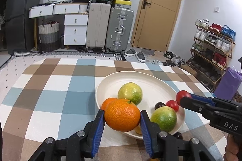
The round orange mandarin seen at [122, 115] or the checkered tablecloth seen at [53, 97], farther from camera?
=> the checkered tablecloth
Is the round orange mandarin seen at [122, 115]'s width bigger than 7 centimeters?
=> no
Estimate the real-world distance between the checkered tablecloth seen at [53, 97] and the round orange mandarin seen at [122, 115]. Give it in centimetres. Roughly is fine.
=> around 18 centimeters
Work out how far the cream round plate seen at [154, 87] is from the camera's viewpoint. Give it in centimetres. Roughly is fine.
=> around 29 centimeters
